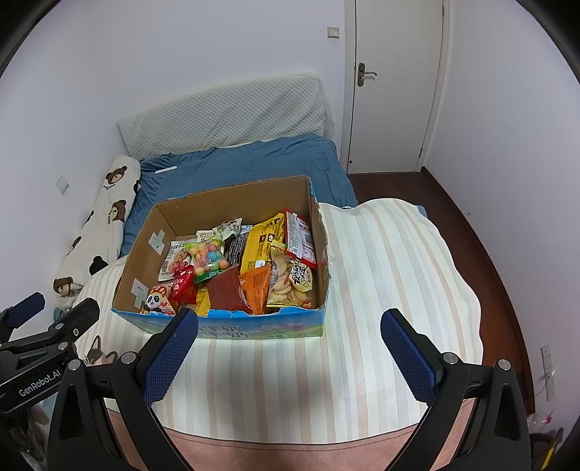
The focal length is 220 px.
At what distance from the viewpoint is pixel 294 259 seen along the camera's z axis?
1.204 ft

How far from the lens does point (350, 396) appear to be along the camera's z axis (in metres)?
0.263

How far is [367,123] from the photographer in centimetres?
129.4

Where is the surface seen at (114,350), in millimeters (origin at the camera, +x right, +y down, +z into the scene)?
(-371, 228, 327)

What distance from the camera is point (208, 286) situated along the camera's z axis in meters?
0.375

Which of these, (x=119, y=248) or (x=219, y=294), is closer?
(x=219, y=294)

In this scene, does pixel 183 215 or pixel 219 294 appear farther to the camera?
pixel 183 215

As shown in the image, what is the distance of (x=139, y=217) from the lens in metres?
1.097

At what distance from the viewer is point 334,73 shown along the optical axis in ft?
3.400

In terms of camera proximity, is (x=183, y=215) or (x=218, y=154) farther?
(x=218, y=154)

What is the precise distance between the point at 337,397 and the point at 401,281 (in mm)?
226

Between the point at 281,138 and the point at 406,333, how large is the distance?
1510 millimetres

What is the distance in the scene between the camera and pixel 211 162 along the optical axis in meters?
1.325

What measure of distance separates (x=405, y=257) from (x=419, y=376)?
371 millimetres

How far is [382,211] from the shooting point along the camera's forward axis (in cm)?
47.5

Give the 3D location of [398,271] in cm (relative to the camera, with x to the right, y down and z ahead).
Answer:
(20.2, 4.9, 37.4)

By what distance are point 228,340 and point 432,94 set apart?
1.768 m
